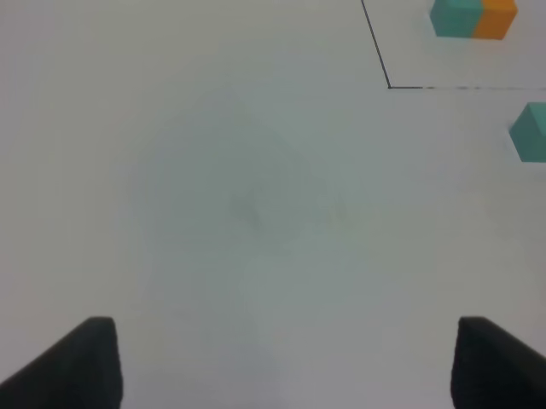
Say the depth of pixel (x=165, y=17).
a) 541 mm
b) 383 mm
a)
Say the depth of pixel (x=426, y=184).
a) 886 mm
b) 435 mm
b)
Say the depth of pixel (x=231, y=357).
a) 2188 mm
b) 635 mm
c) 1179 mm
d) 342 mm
d)
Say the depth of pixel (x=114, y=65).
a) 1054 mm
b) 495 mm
b)
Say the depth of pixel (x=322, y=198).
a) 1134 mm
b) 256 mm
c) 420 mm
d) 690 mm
c)
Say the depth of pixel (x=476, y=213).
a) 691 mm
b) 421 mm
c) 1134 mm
b)
